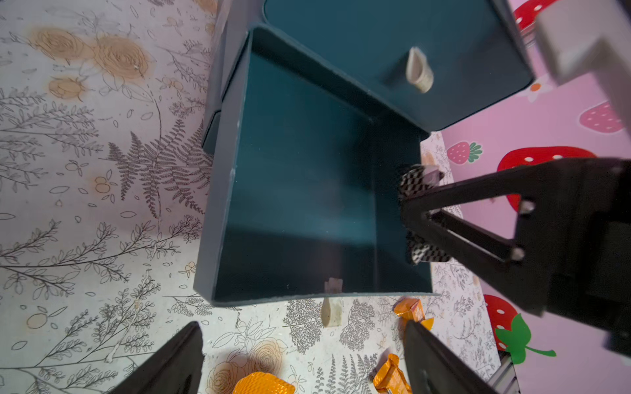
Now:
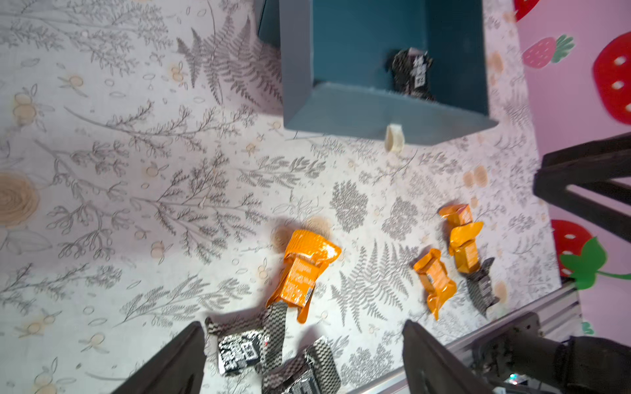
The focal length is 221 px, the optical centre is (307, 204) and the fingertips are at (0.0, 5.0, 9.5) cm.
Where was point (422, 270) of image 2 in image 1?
[382, 385]
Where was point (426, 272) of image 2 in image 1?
[386, 387]
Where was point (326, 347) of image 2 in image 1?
out of view
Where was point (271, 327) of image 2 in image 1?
out of view
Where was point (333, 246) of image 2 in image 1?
[286, 384]
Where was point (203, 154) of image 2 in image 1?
[123, 283]
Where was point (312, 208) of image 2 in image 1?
[262, 331]
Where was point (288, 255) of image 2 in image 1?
out of view
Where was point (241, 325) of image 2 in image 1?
out of view
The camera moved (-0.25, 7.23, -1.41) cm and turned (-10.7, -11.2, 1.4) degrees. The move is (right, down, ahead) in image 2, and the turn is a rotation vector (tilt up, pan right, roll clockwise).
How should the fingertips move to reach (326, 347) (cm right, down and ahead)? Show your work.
In image 1: out of view, so can't triangulate
Estimated depth: about 23.5 cm
Right of the camera: about 2.0 cm
Down from the camera: about 14.3 cm
From the fingertips = (right, down, depth) - fingertips = (2.0, 14.3, 23.5) - (0.0, 5.0, 9.5) = (2.0, 9.3, 14.0) cm
Between the fingers? no
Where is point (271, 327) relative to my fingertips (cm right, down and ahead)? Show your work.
In image 1: out of view, so can't triangulate
Estimated depth: about 21.7 cm
Right of the camera: about -3.5 cm
Down from the camera: about 11.3 cm
From the fingertips = (right, down, depth) - fingertips = (-3.5, 11.3, 21.7) - (0.0, 5.0, 9.5) = (-3.5, 6.3, 12.2) cm
Between the fingers? no
